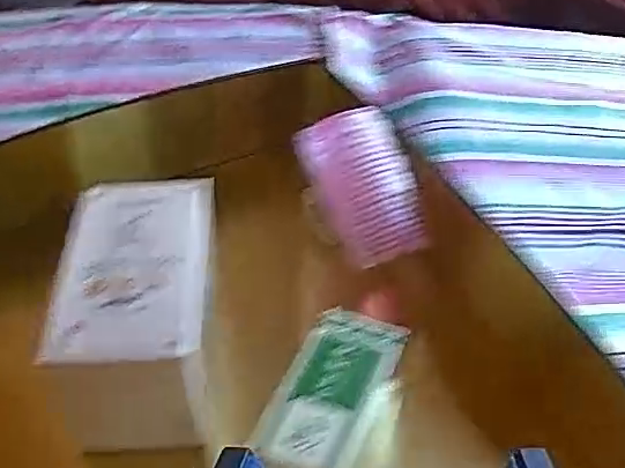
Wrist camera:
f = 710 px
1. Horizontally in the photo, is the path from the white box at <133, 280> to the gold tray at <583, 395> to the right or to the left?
right
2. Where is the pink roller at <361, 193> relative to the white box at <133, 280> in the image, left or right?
right
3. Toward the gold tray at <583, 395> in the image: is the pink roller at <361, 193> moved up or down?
down
